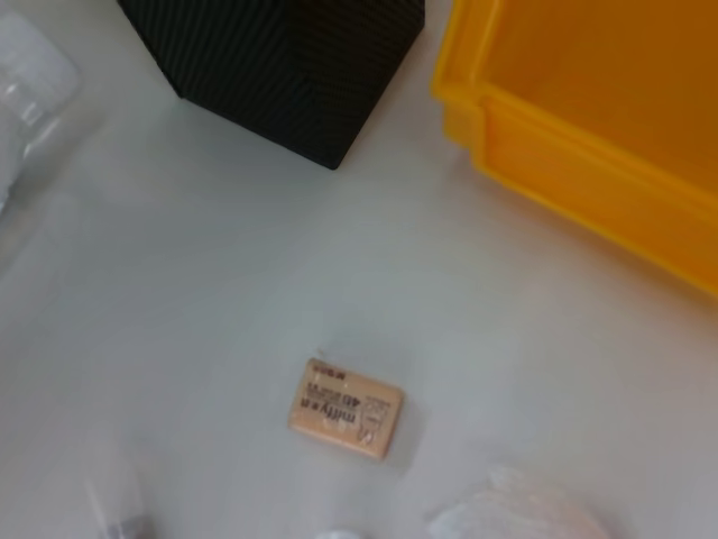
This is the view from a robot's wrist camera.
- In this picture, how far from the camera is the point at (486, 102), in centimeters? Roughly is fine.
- Looks like 18cm.
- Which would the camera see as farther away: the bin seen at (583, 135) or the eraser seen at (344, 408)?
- Probably the eraser.
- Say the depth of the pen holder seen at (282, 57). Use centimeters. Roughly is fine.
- Roughly 20cm from the viewpoint.
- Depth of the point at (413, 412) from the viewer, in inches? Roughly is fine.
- 9in.
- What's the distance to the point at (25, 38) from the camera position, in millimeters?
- It's about 284mm away.
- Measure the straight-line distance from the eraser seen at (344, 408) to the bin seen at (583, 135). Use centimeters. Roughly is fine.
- Looks like 11cm.
